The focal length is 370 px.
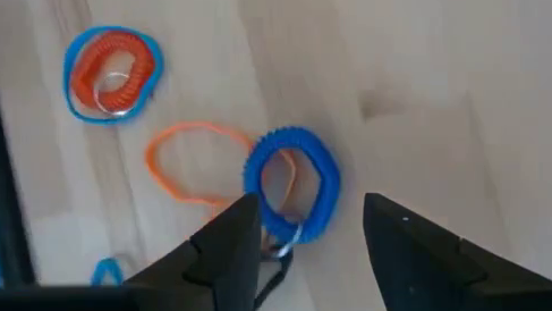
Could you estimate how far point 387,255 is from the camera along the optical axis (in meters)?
0.090

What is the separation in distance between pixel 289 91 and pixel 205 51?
53 mm

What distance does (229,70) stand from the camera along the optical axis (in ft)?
0.639

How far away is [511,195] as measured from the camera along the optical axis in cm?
15.6

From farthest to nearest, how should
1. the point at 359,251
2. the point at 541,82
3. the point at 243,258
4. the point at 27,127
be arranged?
the point at 27,127 > the point at 359,251 > the point at 541,82 > the point at 243,258

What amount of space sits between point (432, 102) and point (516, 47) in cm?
4.0

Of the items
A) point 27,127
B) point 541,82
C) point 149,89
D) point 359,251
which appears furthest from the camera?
point 27,127

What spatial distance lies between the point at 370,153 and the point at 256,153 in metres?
0.054

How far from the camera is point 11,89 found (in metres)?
0.247

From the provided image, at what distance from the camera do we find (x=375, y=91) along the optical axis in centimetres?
17.1

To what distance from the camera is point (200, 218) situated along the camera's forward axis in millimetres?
205

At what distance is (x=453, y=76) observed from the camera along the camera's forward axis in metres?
0.160

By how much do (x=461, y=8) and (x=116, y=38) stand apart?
0.592ft

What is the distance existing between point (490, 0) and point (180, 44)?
0.503 feet

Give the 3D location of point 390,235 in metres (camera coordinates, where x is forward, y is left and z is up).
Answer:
(0.087, -0.027, -0.019)

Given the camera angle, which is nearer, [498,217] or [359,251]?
[498,217]

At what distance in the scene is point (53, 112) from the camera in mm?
236

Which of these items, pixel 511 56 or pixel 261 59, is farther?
pixel 261 59

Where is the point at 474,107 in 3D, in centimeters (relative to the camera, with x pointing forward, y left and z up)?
(15.8, -8.7, 2.1)

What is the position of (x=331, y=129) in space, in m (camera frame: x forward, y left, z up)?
(0.179, -0.027, 0.013)

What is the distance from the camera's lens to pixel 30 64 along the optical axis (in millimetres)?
240

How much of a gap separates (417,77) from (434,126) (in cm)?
2.3

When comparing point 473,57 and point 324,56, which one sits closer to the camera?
point 473,57
